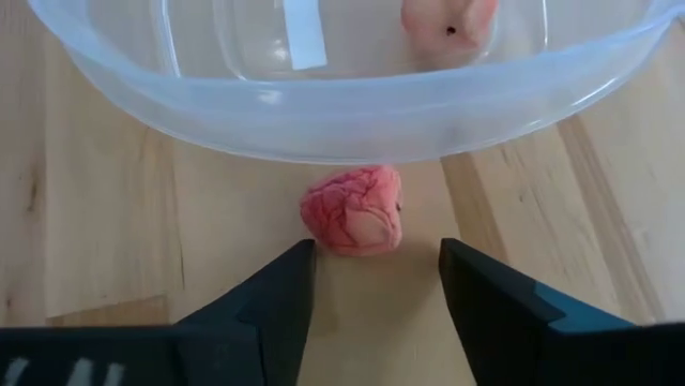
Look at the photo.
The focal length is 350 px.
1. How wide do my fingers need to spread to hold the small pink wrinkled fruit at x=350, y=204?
In reality, the small pink wrinkled fruit at x=350, y=204 is 3.0 centimetres wide.
